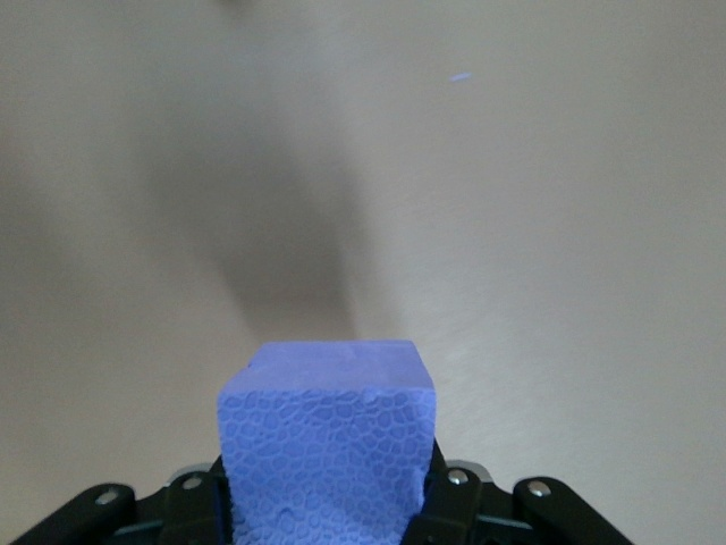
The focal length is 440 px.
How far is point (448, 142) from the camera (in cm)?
27.2
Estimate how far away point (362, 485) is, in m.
0.118
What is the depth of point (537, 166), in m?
0.273
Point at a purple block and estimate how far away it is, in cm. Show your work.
Location: (326, 422)
Edges: (221, 442), (432, 442)
Apparent size = 432 - 221 = 211 px
Real size: about 5.7 cm
Depth = focal length * real size / apparent size = 440 * 5.7 / 211 = 11.9 cm
